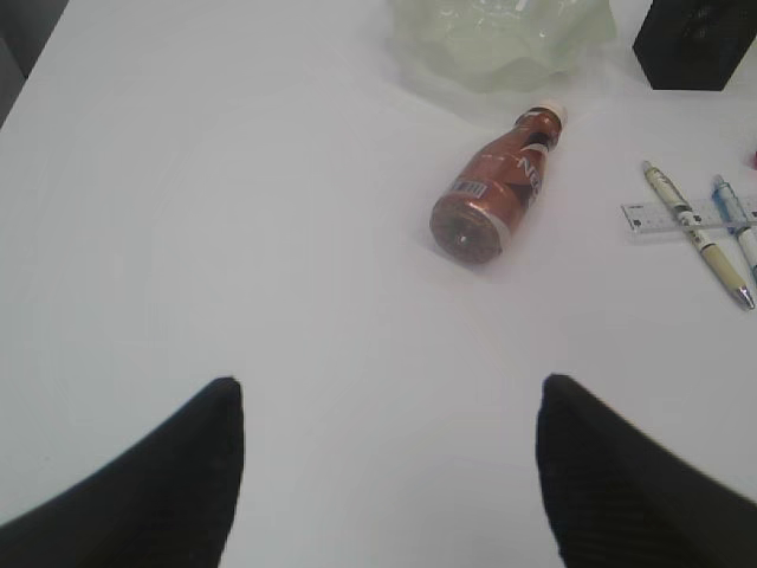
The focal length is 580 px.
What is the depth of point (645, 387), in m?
0.373
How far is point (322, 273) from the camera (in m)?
0.414
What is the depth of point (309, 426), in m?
0.347
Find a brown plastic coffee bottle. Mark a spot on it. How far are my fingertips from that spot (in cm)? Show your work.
Where the fingertips would meet: pixel (390, 418), depth ≈ 12.0 cm
Brown plastic coffee bottle: pixel (481, 210), depth ≈ 38.3 cm
Ahead = object depth − fingertip depth = 38.3 − 12.0 = 26.3 cm
Right of the fingertips ≈ 6.5 cm
Down from the fingertips ≈ -6.8 cm
Distance = √(ahead² + right² + down²) = √(26.3² + 6.5² + (-6.8)²) = 27.9 cm
